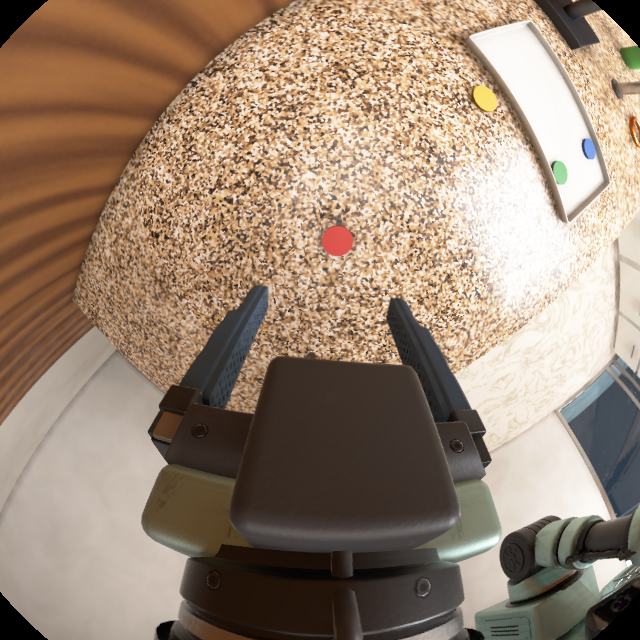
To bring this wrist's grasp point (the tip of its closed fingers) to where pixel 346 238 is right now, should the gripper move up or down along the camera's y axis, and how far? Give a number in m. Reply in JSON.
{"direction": "up", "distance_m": 0.102}

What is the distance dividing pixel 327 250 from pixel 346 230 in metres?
0.04

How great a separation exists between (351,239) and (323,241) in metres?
0.04

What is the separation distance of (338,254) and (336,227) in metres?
0.04

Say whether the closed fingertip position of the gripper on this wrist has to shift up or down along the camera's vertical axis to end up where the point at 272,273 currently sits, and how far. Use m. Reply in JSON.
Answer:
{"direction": "up", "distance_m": 0.059}

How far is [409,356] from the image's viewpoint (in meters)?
0.12

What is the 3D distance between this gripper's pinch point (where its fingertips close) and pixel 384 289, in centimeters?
23.9

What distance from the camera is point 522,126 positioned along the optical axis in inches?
8.86

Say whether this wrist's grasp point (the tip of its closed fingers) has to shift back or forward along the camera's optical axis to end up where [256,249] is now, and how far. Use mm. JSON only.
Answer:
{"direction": "forward", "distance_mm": 192}

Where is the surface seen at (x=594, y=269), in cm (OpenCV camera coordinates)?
(219.4, -40.4, 112.9)

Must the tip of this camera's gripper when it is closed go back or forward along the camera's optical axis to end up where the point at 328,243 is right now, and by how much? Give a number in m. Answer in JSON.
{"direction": "forward", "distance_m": 0.177}

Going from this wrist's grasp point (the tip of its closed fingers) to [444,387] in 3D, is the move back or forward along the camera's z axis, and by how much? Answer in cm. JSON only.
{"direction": "back", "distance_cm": 7.9}

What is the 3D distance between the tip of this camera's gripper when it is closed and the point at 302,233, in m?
0.21

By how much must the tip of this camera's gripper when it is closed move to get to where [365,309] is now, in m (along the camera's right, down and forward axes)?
(0.067, -0.005, 0.235)

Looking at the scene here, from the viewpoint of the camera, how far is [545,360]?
61.85 inches

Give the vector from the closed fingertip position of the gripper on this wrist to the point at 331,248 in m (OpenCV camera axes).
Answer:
(0.010, -0.089, 0.180)

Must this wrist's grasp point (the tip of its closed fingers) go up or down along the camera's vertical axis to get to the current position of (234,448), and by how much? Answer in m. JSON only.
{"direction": "down", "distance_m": 0.042}

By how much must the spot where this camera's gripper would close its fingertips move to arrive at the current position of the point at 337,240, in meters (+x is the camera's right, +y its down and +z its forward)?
(0.019, -0.099, 0.174)

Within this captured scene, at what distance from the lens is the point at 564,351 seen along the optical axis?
4.992ft

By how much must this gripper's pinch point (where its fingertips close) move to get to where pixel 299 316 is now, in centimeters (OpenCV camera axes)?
(-4.0, 0.6, 24.6)
